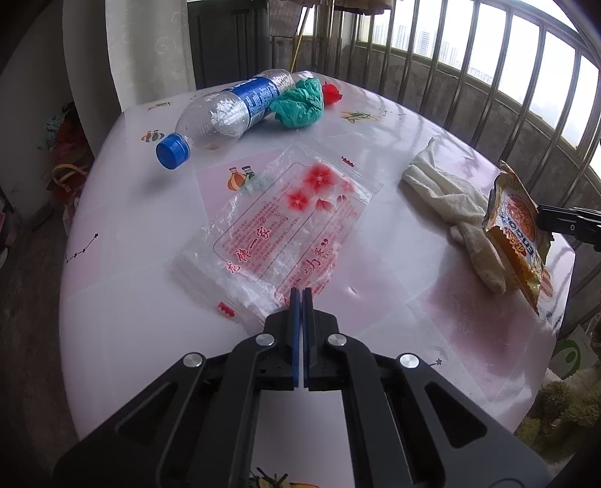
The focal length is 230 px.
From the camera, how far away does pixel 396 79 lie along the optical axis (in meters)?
0.90

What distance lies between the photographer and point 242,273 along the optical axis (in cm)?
13.6

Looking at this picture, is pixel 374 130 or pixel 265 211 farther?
pixel 374 130

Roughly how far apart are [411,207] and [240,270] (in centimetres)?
15.0

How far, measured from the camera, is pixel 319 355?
7.3 centimetres

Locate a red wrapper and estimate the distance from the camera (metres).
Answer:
(332, 94), 0.320 metres

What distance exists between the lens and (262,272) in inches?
5.41

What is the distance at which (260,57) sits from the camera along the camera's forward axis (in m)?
0.73

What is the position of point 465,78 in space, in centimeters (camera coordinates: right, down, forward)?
(64.6, -63.6, 56.8)

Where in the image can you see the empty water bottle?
(229, 113)

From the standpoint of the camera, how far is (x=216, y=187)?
188 millimetres

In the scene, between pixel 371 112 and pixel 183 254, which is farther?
pixel 371 112

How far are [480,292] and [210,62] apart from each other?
101.9cm

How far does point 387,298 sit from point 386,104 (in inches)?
16.00

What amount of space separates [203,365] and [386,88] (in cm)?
135.1

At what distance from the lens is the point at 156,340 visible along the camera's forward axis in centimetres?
10.3

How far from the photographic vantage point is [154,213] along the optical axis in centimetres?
16.5

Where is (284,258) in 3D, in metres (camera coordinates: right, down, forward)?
(-0.011, 0.013, 0.144)

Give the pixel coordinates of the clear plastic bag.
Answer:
(278, 225)

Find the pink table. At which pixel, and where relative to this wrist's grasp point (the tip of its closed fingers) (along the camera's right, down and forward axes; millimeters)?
[124,233], offset (-147, -39, 18)

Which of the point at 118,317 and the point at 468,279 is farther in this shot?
the point at 468,279

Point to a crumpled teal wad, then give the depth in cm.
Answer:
[301, 105], 24.0 cm
